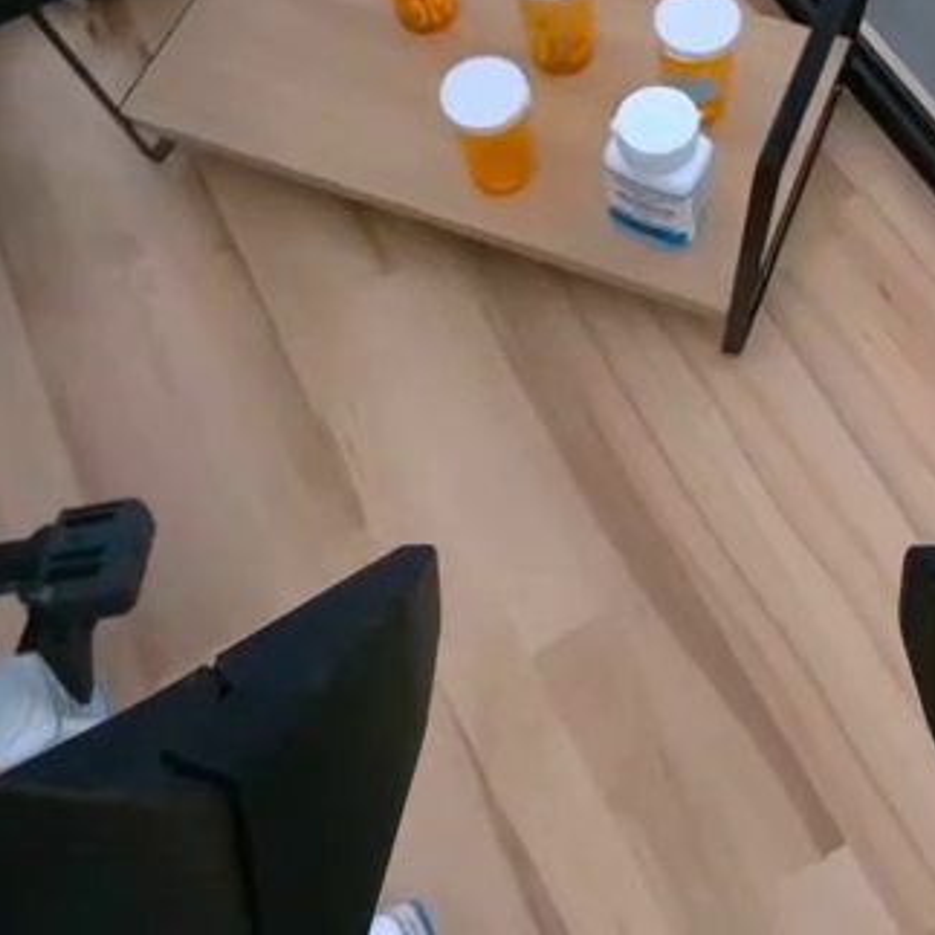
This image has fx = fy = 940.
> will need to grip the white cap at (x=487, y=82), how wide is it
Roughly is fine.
0.04 m.
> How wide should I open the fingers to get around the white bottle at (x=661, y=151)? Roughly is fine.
0.05 m.
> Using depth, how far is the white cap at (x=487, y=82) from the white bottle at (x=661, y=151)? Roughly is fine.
0.11 m.
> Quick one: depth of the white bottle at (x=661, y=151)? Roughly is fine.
0.44 m.
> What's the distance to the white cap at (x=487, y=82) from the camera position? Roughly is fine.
0.48 m.
